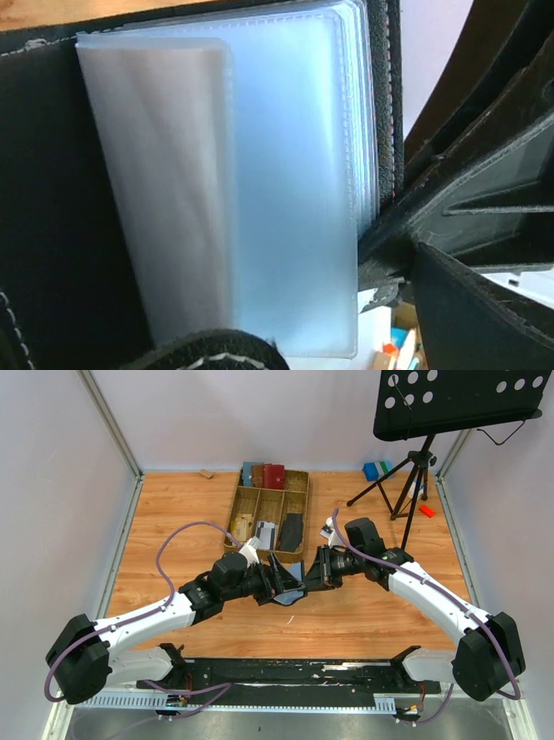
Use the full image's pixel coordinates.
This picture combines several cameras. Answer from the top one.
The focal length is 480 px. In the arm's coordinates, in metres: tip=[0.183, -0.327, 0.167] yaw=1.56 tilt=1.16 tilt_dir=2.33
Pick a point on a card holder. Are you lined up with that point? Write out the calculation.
Card holder: at (14, 205)
Where the gripper would land, going straight down: (277, 254)
Offset right in the picture: about -0.083 m
Offset up in the picture: about 0.031 m
Picture right, in the arm's axes = (cos(yaw), sin(yaw)) = (cos(1.56), sin(1.56)) = (0.011, 1.000)
Picture up, in the arm's axes = (-sin(yaw), cos(yaw)) = (-1.000, 0.011)
Move = offset right * picture right + offset up * picture up = -0.083 * (0.011, 1.000) + 0.031 * (-1.000, 0.011) = (-0.032, -0.083) m
Goal = tip + move = (0.183, -0.327) + (-0.032, -0.083) = (0.151, -0.410) m
Length of the move = sqrt((-0.032)^2 + (-0.083)^2) = 0.089 m
Lined up (within 0.02 m)? 0.089 >= 0.02, so no
